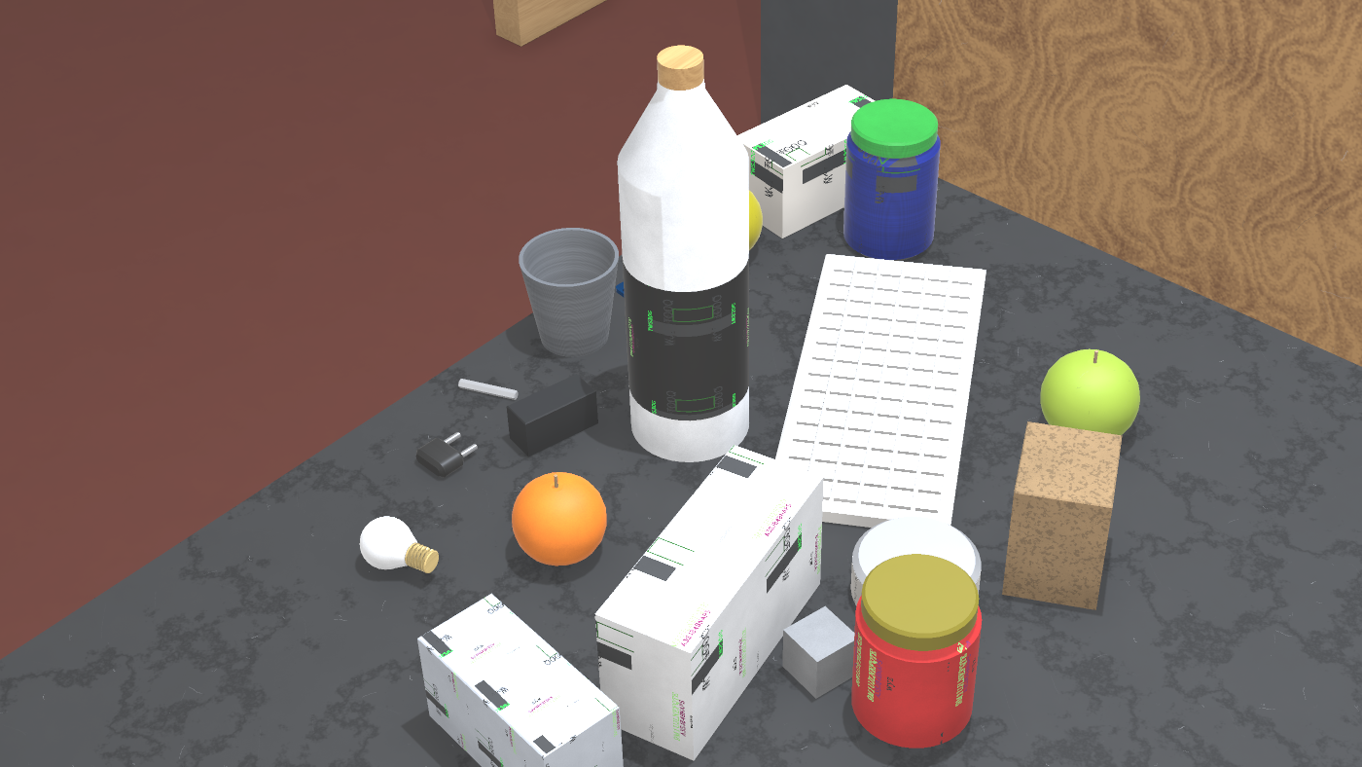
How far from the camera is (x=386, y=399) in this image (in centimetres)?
264.0

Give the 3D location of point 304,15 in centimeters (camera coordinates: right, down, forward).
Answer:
(-66.3, -64.9, 345.6)

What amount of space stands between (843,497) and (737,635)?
190mm

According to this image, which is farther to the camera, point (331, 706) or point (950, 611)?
point (331, 706)

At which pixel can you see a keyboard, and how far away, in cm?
(884, 387), 145.9 cm

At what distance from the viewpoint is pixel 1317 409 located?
4.774 feet

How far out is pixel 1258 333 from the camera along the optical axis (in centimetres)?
152.6

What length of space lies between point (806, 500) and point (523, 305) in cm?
158.3

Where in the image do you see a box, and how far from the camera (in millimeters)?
(1061, 515), 1258 millimeters

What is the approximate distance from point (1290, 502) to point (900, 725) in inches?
14.45

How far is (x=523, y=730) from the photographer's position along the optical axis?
3.746 ft

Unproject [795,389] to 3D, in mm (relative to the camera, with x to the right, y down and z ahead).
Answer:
(85, 5, 1465)

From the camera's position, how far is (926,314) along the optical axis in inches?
60.08

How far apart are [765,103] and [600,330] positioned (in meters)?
1.625

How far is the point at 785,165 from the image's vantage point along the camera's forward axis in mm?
1595

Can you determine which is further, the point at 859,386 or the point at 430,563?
the point at 859,386

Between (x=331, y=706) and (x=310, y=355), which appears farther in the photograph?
(x=310, y=355)

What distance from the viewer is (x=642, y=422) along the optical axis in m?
1.424

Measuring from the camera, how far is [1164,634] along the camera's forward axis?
4.220 ft
